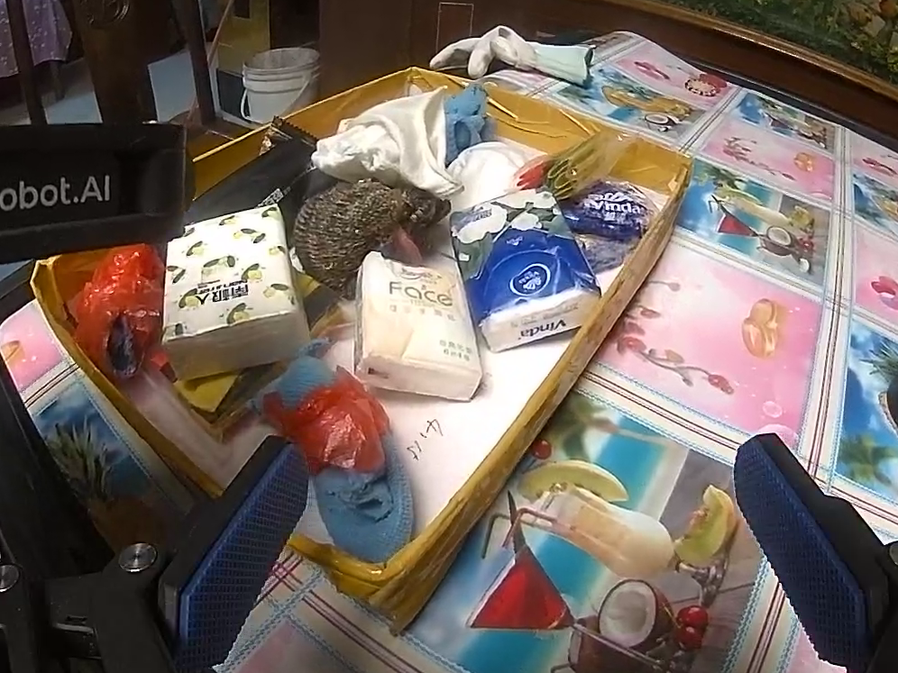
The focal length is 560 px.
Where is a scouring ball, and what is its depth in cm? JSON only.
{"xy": [360, 231], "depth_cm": 24.1}
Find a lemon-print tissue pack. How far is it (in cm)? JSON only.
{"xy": [233, 290], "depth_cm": 19.4}
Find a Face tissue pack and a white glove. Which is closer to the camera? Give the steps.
Face tissue pack: at (414, 335), depth ≈ 21.7 cm
White glove: at (513, 51), depth ≈ 52.5 cm
Comparison: 21.7 < 52.5
Closer to the camera: Face tissue pack
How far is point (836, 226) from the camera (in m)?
0.386
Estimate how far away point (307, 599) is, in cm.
15.4
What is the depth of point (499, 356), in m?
0.245
